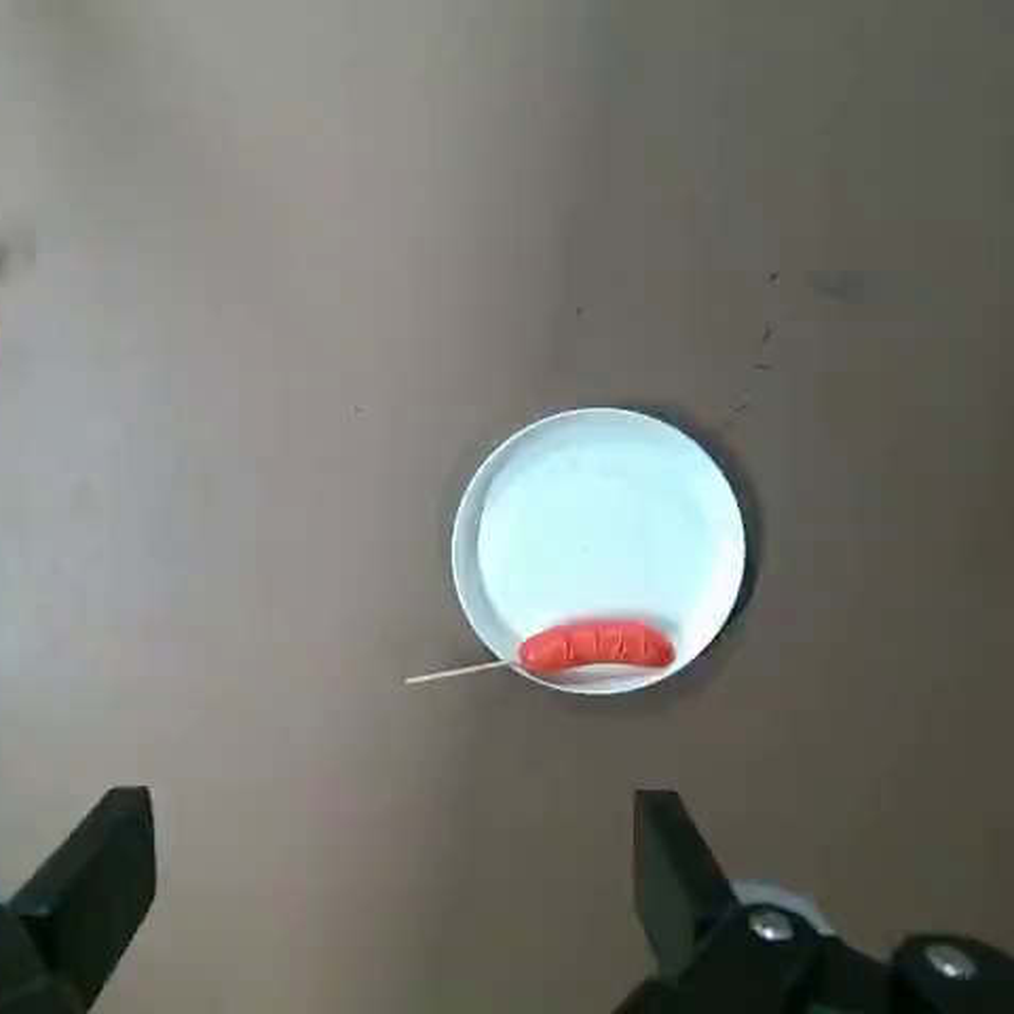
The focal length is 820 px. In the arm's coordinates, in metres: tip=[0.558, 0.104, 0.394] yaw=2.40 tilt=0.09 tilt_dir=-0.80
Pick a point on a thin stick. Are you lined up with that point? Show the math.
Thin stick: pixel (499, 664)
Where the gripper would land: (483, 528)
Error right in the image: about 0.009 m
Error up in the image: about -0.092 m
Image right, in the arm's axes = (cos(yaw), sin(yaw)) = (cos(2.40), sin(2.40)) = (-0.737, 0.675)
Image up, in the arm's axes = (-sin(yaw), cos(yaw)) = (-0.675, -0.737)
Move = error right * image right + error up * image up = 0.009 * (-0.737, 0.675) + (-0.092) * (-0.675, -0.737) = (0.055, 0.074) m
Goal = tip + move = (0.558, 0.104) + (0.055, 0.074) = (0.613, 0.178) m
Length of the move = sqrt(0.055^2 + 0.074^2) = 0.092 m
Lined up (within 0.02 m)? 0.092 >= 0.02, so no
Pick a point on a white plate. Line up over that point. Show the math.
White plate: pixel (598, 516)
Where the gripper would land: (483, 528)
Error right in the image: about 0.074 m
Error up in the image: about 0.008 m
Image right, in the arm's axes = (cos(yaw), sin(yaw)) = (cos(2.40), sin(2.40)) = (-0.737, 0.675)
Image up, in the arm's axes = (-sin(yaw), cos(yaw)) = (-0.675, -0.737)
Move = error right * image right + error up * image up = 0.074 * (-0.737, 0.675) + 0.008 * (-0.675, -0.737) = (-0.060, 0.044) m
Goal = tip + move = (0.558, 0.104) + (-0.060, 0.044) = (0.498, 0.148) m
Length of the move = sqrt((-0.060)^2 + 0.044^2) = 0.074 m
Already lined up (within 0.02 m)? 0.074 >= 0.02, so no
